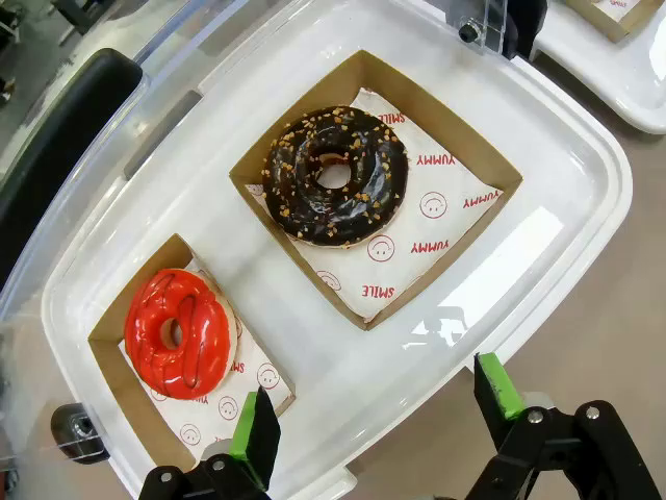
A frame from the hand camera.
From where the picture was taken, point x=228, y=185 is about 273mm away.
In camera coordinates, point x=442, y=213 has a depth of 235mm.
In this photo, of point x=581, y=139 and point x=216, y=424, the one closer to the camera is point x=581, y=139.
